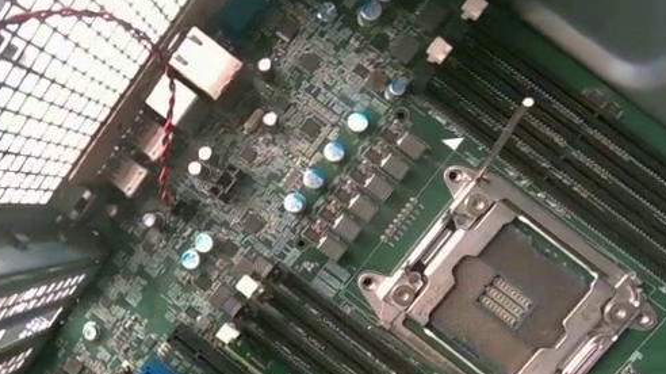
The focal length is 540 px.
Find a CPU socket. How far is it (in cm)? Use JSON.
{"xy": [516, 305], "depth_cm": 21.7}
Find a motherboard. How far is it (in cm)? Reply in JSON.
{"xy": [477, 313], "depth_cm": 21.7}
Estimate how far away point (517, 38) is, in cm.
21.2
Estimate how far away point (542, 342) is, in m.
0.214
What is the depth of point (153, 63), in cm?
19.4
